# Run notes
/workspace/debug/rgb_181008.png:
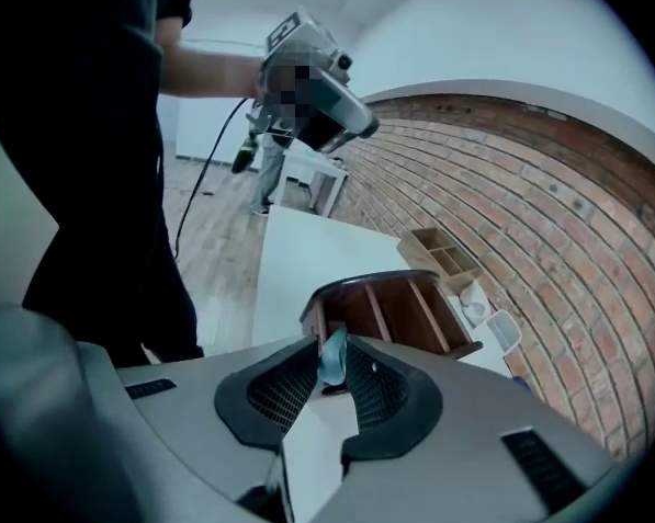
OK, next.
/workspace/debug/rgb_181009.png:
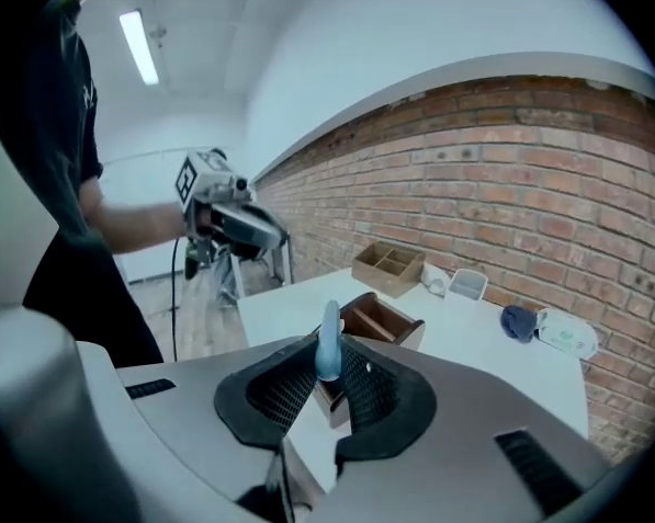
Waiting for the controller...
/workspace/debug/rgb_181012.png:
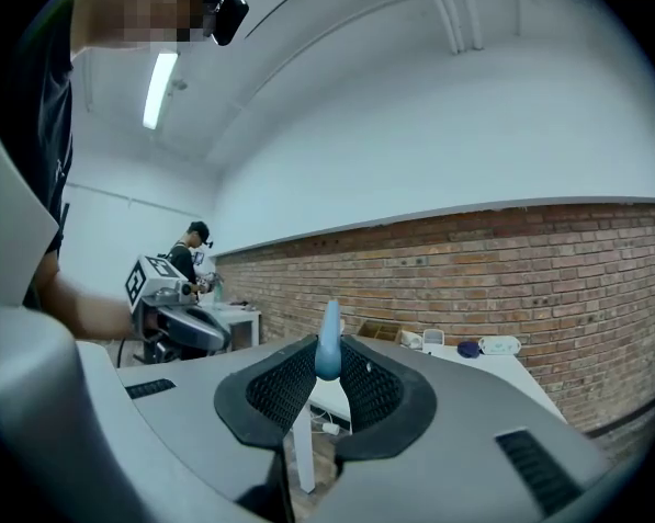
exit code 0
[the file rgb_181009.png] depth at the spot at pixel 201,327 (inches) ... 46.4
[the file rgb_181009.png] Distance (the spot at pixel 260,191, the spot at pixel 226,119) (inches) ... 65.6
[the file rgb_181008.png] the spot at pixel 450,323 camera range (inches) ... 6.1
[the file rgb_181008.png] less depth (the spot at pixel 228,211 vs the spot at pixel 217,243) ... spot at pixel 217,243
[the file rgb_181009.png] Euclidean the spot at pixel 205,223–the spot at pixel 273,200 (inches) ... 74.8
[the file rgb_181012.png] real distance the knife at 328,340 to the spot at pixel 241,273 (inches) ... 83.9
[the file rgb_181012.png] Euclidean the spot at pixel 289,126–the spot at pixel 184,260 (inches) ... 67.9
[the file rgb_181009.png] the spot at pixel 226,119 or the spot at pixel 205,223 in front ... spot at pixel 205,223
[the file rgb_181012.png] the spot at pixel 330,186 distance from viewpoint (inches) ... 41.6
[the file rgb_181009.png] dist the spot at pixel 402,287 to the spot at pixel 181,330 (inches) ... 66.8
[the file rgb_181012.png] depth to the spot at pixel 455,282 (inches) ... 27.4
